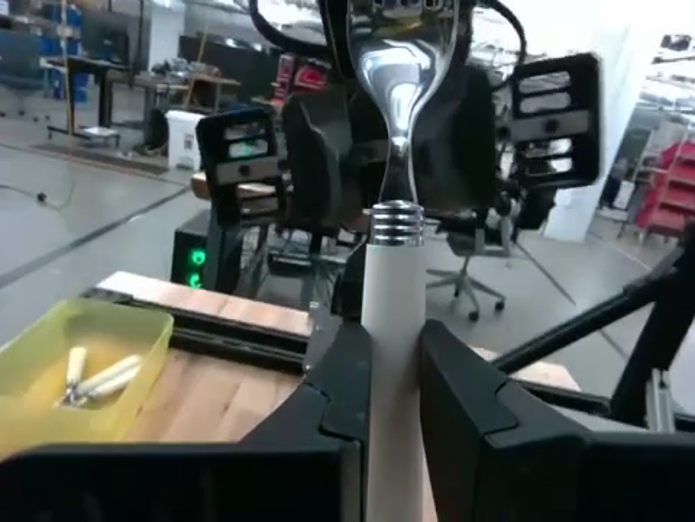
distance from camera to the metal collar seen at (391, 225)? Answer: 0.106 m.
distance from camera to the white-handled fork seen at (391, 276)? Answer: 0.107 m.
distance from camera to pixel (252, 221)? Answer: 0.245 m.
